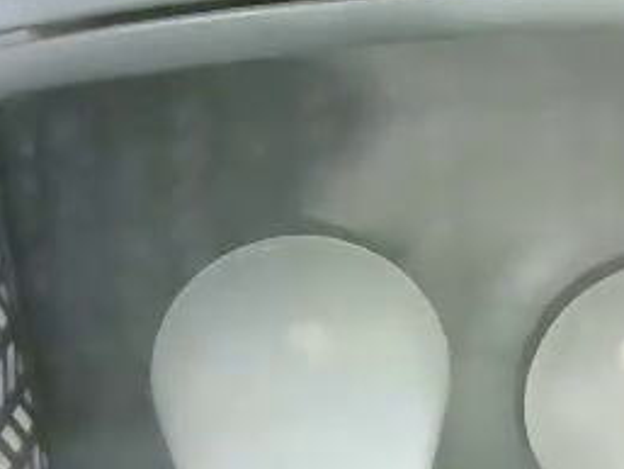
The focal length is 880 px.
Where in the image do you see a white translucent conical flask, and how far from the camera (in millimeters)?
(299, 397), 191 millimeters

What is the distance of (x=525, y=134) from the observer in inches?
9.80

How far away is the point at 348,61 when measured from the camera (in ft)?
0.79

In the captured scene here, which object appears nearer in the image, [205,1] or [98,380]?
[205,1]

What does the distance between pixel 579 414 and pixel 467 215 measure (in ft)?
0.22

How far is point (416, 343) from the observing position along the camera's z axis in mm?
224

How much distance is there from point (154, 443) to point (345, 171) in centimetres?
10.1

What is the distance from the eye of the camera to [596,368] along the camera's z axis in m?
0.24

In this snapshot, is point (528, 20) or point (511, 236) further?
point (511, 236)

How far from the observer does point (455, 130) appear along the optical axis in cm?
24.7

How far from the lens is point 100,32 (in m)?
0.12

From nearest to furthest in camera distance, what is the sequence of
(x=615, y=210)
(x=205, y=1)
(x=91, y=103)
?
(x=205, y=1), (x=91, y=103), (x=615, y=210)

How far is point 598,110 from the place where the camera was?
0.819ft

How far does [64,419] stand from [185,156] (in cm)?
8.9

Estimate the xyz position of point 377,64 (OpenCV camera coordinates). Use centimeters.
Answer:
(1.8, -4.7, 24.0)

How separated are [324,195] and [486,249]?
0.05 m

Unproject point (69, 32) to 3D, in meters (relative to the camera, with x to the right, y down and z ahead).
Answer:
(-0.032, -0.028, 0.115)

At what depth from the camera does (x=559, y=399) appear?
9.93 inches
